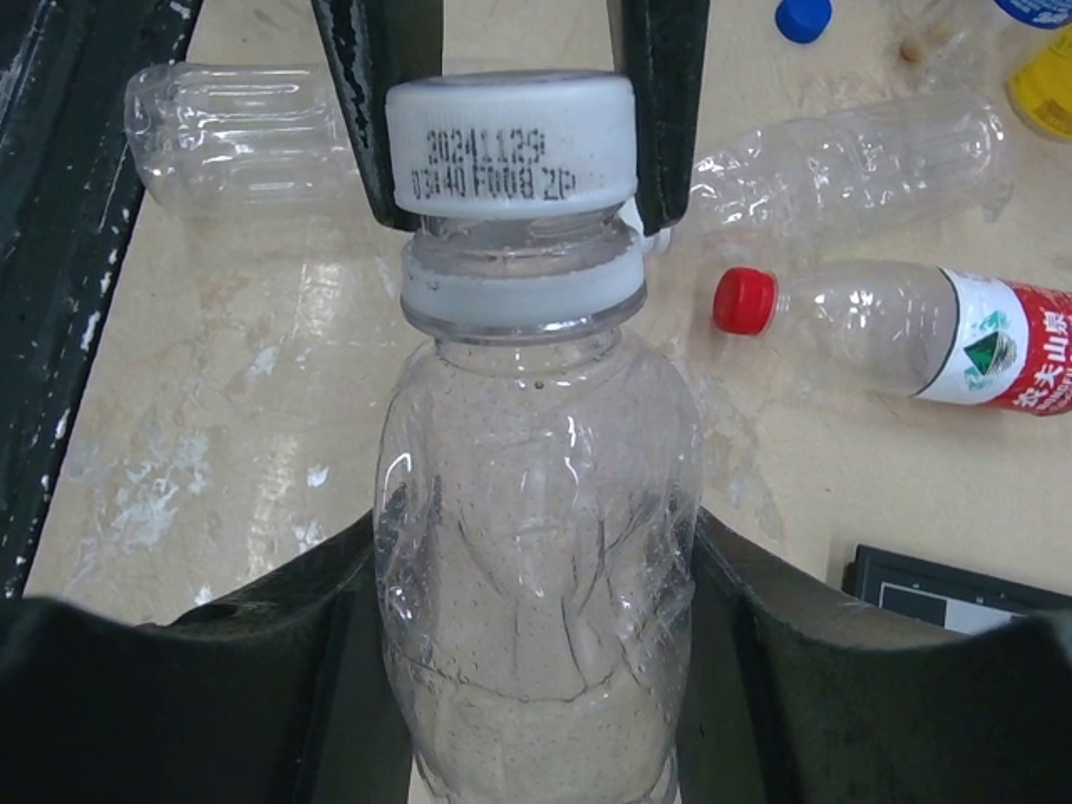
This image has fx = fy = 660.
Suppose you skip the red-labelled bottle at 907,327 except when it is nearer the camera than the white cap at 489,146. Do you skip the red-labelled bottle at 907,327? yes
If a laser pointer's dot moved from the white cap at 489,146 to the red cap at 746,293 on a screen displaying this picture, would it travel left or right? right
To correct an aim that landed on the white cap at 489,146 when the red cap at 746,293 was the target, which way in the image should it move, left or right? right
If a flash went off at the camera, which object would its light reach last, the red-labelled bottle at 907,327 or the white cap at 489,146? the red-labelled bottle
